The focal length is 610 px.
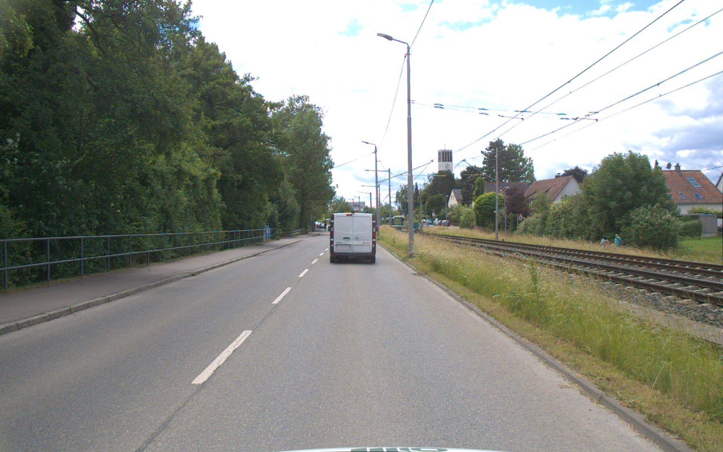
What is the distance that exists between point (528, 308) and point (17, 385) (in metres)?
7.29

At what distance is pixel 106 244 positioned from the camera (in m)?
20.3

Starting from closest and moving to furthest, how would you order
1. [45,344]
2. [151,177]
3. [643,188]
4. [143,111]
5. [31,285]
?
[45,344]
[31,285]
[143,111]
[151,177]
[643,188]

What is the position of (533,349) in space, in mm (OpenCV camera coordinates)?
(2115, 1540, 7748)

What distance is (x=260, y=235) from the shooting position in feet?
180

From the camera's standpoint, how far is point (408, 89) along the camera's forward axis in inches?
1020

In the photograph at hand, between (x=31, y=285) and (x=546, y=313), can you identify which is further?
(x=31, y=285)

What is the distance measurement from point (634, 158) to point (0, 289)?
43.9m

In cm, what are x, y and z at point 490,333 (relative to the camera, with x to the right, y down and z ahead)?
(178, 153, 878)

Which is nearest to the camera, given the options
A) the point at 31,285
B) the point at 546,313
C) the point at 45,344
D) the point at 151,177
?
the point at 45,344

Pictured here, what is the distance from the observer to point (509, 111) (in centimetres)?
2617

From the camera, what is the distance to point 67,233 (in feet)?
55.2

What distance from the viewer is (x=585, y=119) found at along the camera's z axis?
86.0 ft

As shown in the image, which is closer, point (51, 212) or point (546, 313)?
point (546, 313)

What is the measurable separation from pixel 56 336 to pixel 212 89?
37507 mm

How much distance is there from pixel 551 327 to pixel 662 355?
2888 mm

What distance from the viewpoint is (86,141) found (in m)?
22.0

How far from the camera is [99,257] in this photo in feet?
62.2

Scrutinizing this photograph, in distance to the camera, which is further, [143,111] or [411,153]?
[411,153]

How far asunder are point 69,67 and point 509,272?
1183cm

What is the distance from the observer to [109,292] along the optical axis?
1422cm

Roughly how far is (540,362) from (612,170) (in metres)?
44.0

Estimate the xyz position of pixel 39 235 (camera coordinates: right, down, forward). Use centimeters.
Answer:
(-856, 32, 1586)
